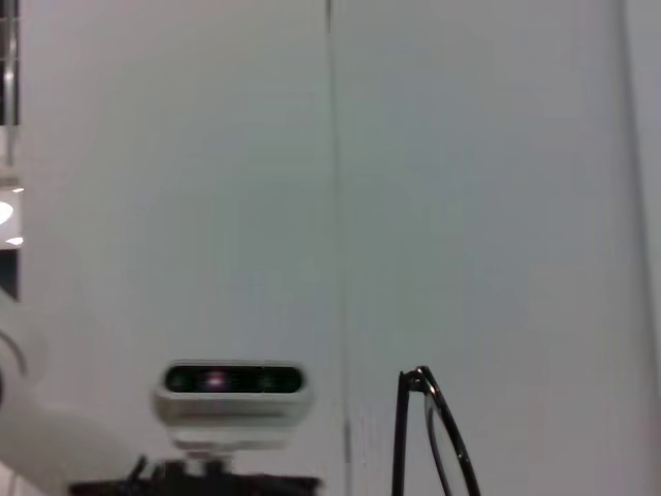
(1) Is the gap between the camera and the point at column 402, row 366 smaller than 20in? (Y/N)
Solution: N
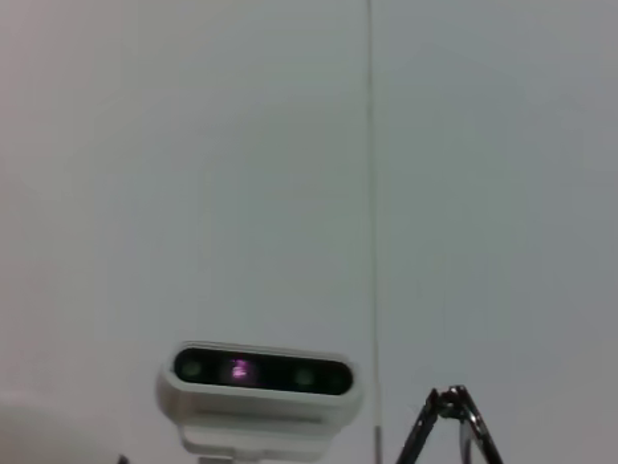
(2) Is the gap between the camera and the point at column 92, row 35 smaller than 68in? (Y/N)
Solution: Y
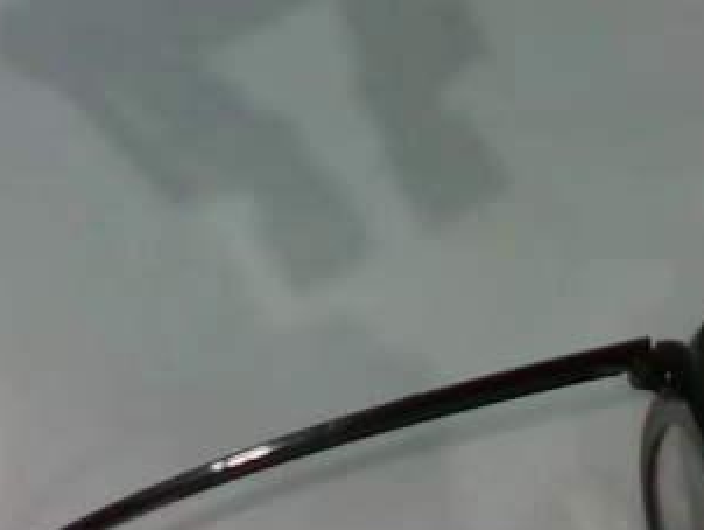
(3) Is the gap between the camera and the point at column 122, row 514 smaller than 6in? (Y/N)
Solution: N
